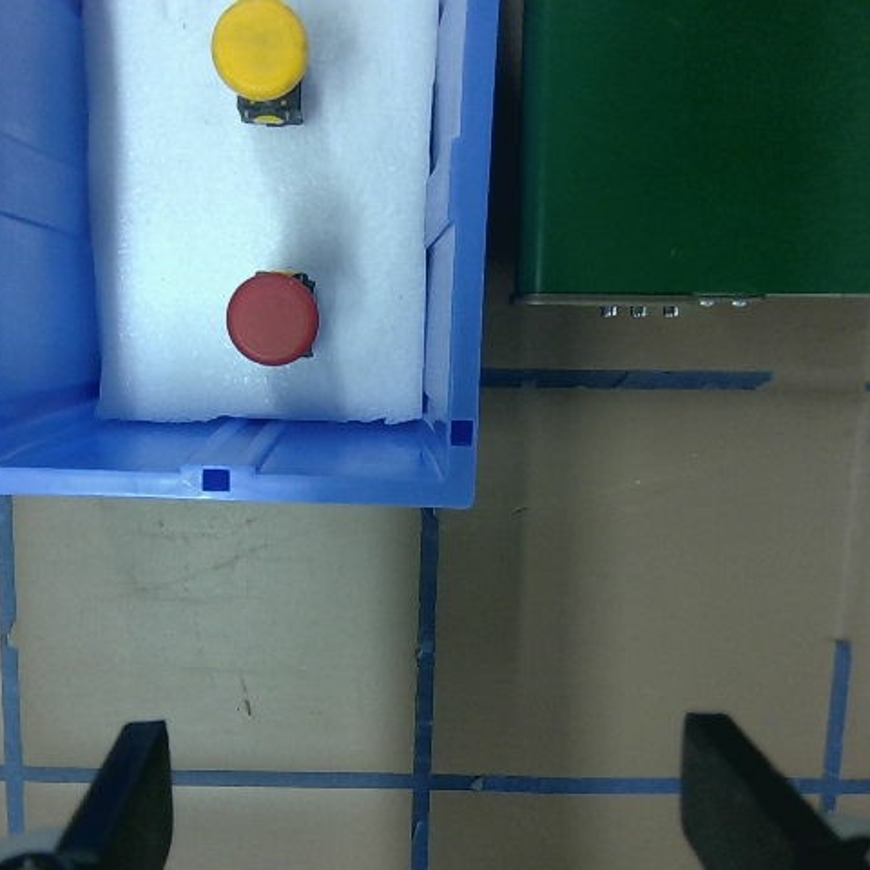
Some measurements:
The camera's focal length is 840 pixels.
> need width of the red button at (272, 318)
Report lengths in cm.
3.8
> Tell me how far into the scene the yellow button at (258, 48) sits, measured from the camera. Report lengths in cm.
33.1
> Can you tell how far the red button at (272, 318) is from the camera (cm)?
34.3
